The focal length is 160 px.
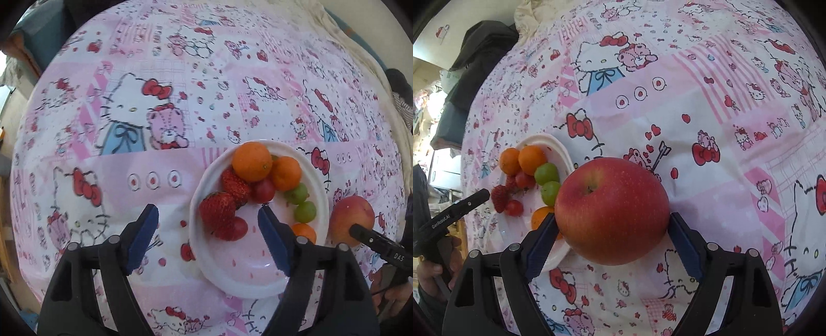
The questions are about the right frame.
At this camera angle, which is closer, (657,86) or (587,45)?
(657,86)

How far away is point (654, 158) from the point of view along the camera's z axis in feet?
0.465

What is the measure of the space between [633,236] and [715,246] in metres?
0.049

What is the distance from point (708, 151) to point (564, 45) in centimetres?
34.1

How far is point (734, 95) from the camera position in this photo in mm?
103

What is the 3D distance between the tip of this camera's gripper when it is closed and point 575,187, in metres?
0.046

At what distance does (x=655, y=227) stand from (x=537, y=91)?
30.4cm

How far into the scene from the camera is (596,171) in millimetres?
101

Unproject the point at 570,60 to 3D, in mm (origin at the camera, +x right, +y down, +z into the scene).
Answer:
(-71, -187, 214)

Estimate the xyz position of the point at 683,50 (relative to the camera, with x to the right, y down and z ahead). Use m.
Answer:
(0.082, -0.140, 0.130)

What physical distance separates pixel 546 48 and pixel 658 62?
0.322 metres

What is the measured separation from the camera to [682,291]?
0.319ft

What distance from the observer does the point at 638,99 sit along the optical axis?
15.2 cm

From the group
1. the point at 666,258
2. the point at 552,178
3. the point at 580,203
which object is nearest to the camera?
the point at 580,203

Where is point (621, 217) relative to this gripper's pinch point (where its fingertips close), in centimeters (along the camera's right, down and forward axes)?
(0.4, -1.1, -4.4)

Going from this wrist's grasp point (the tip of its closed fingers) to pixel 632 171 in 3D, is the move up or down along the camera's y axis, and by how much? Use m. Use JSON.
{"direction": "up", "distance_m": 0.037}

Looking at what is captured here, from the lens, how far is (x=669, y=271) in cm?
11.0

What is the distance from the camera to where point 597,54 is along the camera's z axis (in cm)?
19.1

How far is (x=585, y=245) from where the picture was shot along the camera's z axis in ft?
0.293

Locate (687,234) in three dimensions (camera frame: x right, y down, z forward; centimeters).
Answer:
(4.4, 3.7, 8.1)

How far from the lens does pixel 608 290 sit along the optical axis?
0.135 metres

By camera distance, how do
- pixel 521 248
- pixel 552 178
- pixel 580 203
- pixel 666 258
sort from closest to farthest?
pixel 521 248
pixel 580 203
pixel 666 258
pixel 552 178

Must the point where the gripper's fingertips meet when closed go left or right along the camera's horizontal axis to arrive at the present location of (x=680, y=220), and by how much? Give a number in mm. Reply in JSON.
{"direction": "right", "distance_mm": 44}

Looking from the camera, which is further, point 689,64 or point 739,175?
point 689,64

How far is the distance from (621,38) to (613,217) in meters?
0.246

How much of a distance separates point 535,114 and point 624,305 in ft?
0.970
